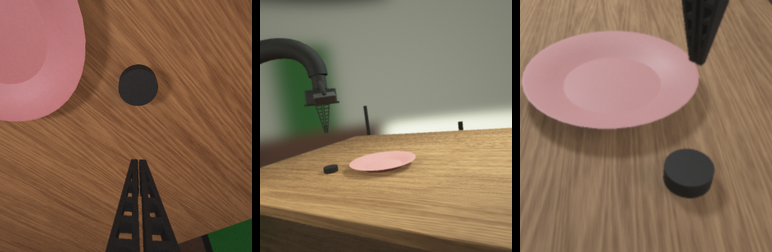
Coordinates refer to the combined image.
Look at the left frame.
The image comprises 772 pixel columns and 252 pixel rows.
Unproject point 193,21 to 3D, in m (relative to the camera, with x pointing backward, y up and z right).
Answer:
(-0.215, 0.118, 0.076)

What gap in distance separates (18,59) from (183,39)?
207 millimetres

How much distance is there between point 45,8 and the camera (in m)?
0.201

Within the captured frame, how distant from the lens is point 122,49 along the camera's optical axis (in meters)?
0.232

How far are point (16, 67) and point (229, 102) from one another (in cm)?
29.7

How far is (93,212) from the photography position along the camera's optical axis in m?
0.452

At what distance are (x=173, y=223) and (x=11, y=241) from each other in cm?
48.4

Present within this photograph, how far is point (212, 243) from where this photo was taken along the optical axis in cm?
175.0

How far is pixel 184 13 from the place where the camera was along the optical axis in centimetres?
21.0

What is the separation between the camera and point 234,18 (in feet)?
0.697

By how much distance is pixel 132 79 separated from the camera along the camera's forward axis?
23.5 cm

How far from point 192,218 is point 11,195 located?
0.424m

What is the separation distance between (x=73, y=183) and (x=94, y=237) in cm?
24.4

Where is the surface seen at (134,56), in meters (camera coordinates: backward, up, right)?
(-0.237, 0.088, 0.011)

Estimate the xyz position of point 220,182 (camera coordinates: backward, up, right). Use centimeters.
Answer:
(-37.8, -11.2, 18.6)

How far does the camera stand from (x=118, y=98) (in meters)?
0.272

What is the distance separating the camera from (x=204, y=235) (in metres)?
2.017
